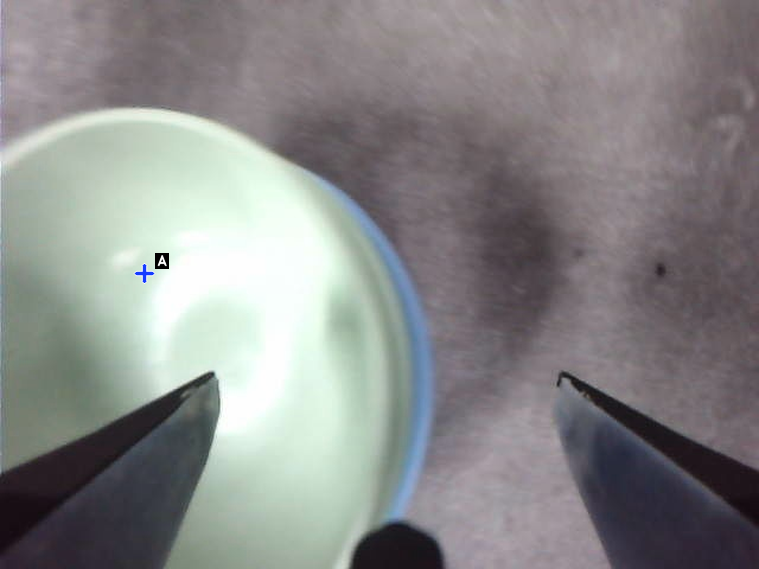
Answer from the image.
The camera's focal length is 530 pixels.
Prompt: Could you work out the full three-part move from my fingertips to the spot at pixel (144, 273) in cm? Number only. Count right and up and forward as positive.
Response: (-8.5, 0.8, 6.0)

